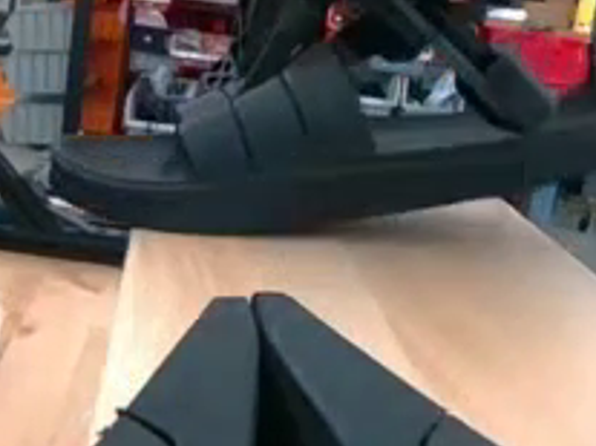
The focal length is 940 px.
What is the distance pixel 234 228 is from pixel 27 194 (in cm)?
42.1

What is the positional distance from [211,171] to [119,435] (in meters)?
0.297

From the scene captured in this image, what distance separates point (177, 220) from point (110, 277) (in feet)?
1.221

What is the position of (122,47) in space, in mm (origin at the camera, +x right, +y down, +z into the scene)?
(-477, -474, 2447)

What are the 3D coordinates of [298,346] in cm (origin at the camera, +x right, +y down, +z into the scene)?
(0.0, 1.2, 8.9)

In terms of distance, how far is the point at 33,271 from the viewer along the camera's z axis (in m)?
0.697

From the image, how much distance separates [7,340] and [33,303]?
0.068 meters

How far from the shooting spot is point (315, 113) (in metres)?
0.376

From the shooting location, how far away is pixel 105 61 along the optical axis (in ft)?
8.155

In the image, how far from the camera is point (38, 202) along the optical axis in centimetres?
74.2

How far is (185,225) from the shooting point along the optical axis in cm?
36.1

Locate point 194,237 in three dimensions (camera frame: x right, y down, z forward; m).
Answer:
(-0.042, 0.006, 0.365)

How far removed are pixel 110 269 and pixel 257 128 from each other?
1.301 ft

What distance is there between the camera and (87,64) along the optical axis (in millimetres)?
2506

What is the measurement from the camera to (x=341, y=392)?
0.260 ft

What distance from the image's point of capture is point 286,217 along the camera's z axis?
0.372 meters

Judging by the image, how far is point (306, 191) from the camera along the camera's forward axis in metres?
0.372

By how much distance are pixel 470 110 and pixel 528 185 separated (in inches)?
1.74
